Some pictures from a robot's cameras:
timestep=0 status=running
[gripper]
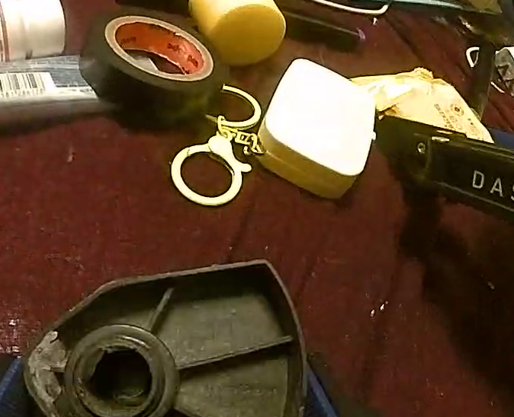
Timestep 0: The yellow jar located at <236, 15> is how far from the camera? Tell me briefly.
0.198 metres from the camera.
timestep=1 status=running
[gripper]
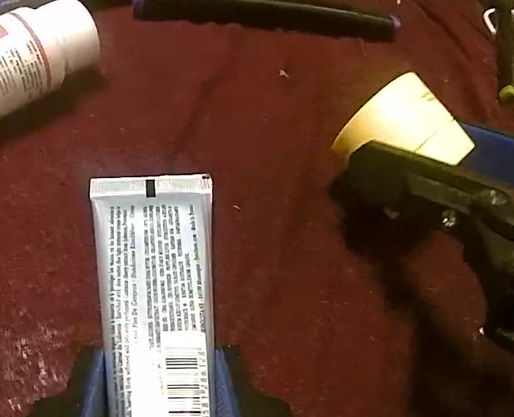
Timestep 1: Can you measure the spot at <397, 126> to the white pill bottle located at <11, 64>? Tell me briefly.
Straight line: 0.123 metres.
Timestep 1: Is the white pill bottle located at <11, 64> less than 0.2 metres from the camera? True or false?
true
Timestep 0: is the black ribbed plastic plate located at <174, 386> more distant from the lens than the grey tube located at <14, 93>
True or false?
false
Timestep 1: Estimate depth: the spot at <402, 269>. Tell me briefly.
Its depth is about 0.167 metres.
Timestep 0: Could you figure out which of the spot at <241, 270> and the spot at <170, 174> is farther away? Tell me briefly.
The spot at <170, 174> is further.
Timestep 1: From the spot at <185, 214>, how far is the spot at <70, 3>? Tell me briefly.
Best guess: 0.094 metres.
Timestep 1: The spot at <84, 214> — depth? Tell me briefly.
It's about 0.143 metres away.
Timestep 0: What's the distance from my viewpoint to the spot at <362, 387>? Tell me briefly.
Maybe 0.152 metres.
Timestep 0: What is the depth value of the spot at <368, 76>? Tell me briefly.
About 0.262 metres from the camera.
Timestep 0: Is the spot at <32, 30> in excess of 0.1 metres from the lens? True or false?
true
